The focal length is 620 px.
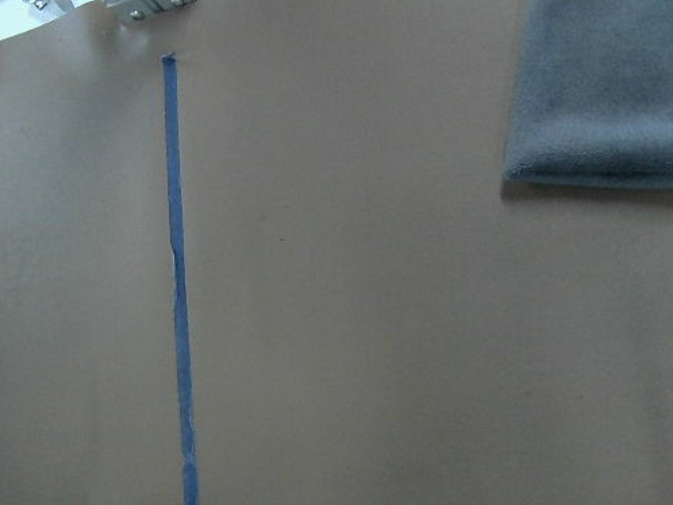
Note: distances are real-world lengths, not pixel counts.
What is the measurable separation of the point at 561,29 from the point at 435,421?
22.5 cm

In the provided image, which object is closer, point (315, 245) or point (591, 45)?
point (591, 45)

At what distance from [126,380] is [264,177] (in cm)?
15.9

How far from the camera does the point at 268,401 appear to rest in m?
0.37

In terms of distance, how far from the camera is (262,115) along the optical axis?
16.44 inches

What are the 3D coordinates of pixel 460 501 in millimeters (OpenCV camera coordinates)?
(64, 130, 320)

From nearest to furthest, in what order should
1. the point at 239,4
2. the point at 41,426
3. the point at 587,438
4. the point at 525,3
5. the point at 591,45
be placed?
the point at 587,438
the point at 591,45
the point at 525,3
the point at 41,426
the point at 239,4

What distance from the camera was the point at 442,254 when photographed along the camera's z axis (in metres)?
0.35

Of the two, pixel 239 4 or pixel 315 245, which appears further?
pixel 239 4

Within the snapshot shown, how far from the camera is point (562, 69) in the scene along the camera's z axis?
0.34 m

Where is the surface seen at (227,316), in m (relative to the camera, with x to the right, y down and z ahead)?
(-0.068, 0.040, 0.390)

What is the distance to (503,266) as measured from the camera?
0.34 m

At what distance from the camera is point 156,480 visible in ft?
1.24

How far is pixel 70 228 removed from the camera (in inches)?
17.61

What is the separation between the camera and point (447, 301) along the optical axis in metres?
0.35

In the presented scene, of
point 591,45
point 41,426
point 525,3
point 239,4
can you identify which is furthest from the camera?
point 239,4

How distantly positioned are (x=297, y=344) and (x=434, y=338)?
8.2 cm

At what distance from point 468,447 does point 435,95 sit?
0.21 metres

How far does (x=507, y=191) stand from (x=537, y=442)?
5.39 inches

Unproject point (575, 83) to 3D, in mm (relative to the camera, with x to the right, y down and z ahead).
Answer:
(128, -91, 337)

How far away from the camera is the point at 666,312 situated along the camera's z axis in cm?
31.1

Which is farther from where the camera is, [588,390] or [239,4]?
[239,4]

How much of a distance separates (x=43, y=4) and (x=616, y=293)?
0.52 metres
